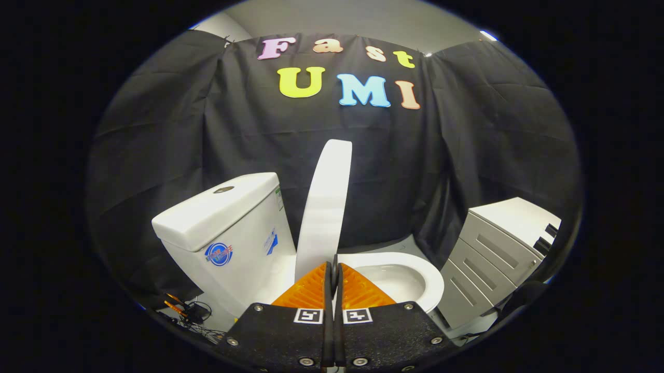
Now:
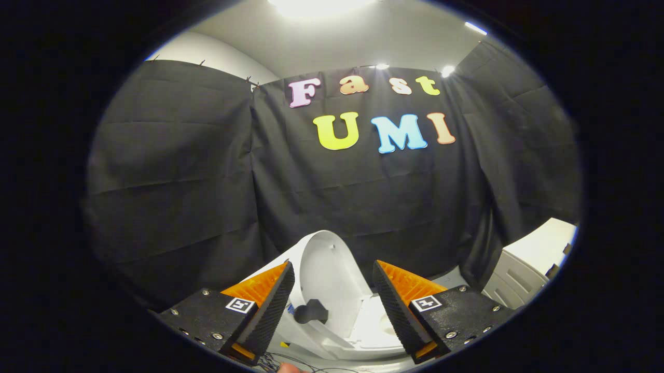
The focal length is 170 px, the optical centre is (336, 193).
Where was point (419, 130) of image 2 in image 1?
[385, 92]
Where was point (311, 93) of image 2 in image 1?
[283, 48]
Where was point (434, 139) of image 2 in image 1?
[399, 102]
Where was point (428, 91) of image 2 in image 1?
[402, 63]
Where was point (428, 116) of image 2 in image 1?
[397, 82]
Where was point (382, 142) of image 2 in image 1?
[344, 95]
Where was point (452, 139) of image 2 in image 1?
[417, 106]
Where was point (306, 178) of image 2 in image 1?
[257, 125]
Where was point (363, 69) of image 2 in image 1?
[344, 36]
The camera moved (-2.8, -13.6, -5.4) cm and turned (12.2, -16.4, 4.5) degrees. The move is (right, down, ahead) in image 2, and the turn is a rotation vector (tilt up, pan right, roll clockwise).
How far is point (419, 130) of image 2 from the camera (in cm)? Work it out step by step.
Match in image 1: (385, 92)
Lens distortion: too large to triangulate
Depth ≈ 105.6 cm
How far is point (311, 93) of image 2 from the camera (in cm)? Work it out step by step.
Match in image 1: (283, 48)
Lens distortion: too large to triangulate
Depth ≈ 121.8 cm
